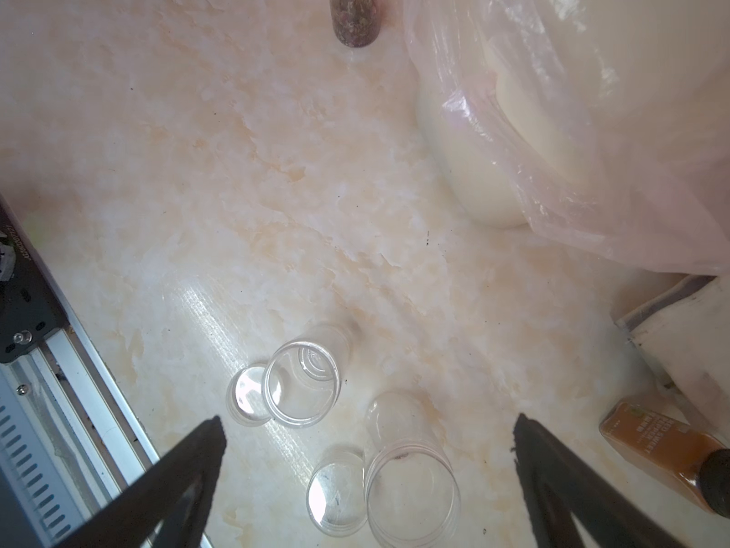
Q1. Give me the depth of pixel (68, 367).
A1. Measured from the camera, pixel (68, 367) is 0.325 m away.

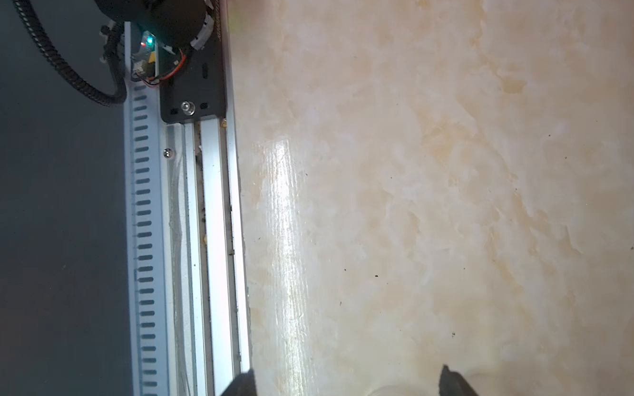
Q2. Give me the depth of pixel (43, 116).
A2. Measured from the camera, pixel (43, 116) is 0.404 m away.

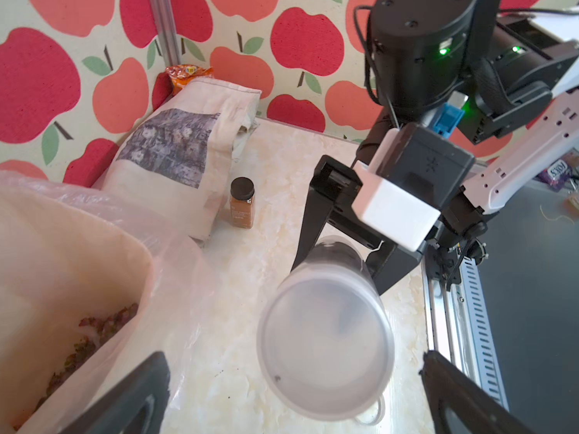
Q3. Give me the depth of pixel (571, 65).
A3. Measured from the camera, pixel (571, 65) is 0.197 m away.

